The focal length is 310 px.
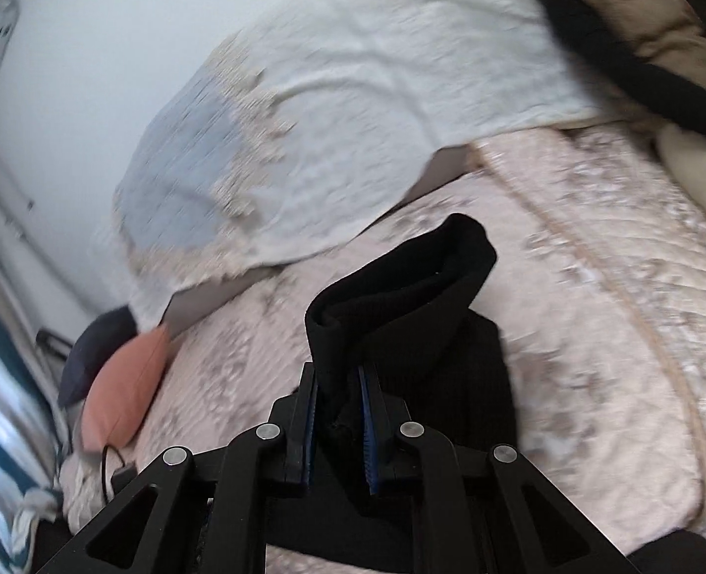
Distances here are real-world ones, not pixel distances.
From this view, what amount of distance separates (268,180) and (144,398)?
2.102 ft

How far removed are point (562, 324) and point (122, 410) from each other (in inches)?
35.12

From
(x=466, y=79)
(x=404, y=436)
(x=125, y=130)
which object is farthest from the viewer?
(x=125, y=130)

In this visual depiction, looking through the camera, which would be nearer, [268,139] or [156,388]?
[268,139]

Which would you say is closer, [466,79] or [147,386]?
[466,79]

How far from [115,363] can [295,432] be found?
875 millimetres

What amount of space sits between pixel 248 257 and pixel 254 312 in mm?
142

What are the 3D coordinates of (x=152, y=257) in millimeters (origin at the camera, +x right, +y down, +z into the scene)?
(-585, -92, 752)

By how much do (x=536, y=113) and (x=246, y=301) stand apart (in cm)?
75.3

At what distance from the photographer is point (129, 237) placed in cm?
74.8

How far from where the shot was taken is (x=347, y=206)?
0.578 m

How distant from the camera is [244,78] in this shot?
48.9cm

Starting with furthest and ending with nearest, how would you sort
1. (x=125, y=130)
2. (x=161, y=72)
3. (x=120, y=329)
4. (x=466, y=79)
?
1. (x=120, y=329)
2. (x=125, y=130)
3. (x=161, y=72)
4. (x=466, y=79)

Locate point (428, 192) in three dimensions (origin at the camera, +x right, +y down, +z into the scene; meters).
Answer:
(0.144, -0.178, 0.545)

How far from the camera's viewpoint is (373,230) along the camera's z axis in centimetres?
57.5

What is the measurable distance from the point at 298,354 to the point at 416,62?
0.529m

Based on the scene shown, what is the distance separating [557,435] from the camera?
171 mm

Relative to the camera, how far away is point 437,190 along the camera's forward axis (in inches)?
21.10

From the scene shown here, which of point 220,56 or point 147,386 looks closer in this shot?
point 220,56

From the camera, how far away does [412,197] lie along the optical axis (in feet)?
1.808

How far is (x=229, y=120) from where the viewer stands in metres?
0.536

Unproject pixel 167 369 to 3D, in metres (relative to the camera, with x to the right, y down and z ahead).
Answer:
(-0.549, 0.244, 0.760)

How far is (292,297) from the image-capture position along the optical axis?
1.930 feet
